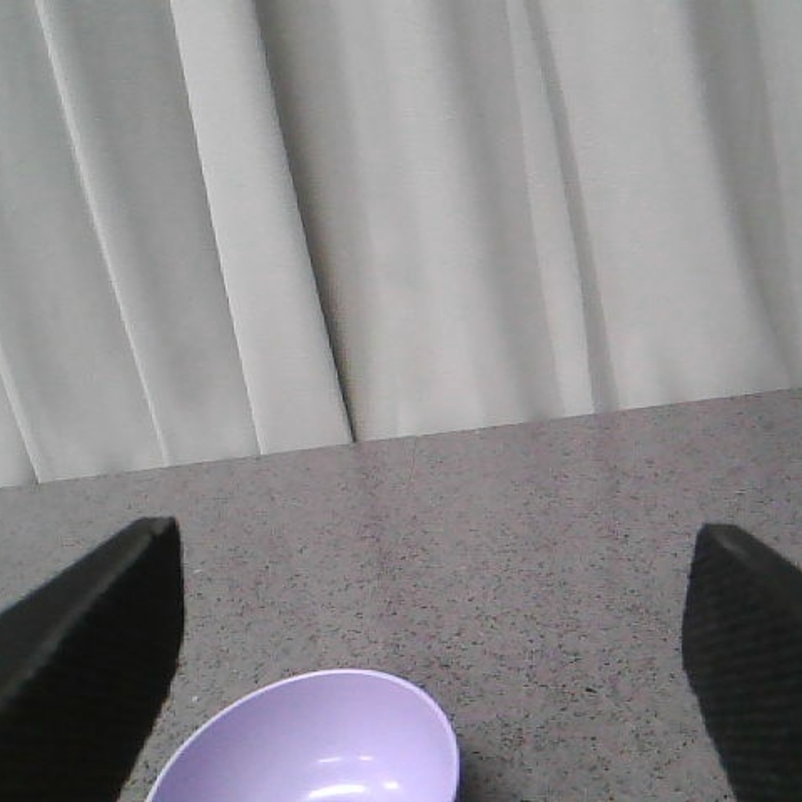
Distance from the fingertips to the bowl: 322mm.
